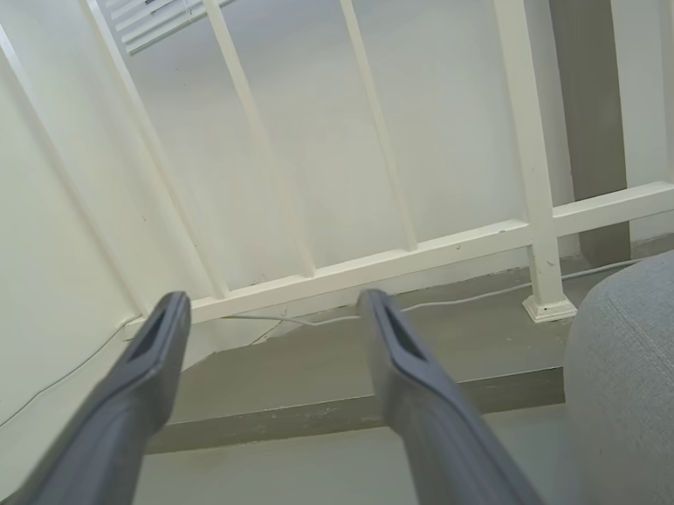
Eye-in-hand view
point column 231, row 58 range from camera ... 67.5 cm
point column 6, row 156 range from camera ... 72.4 cm
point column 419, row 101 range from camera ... 92.2 cm
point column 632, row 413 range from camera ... 35.2 cm
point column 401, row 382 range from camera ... 8.5 cm
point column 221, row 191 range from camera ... 100.3 cm
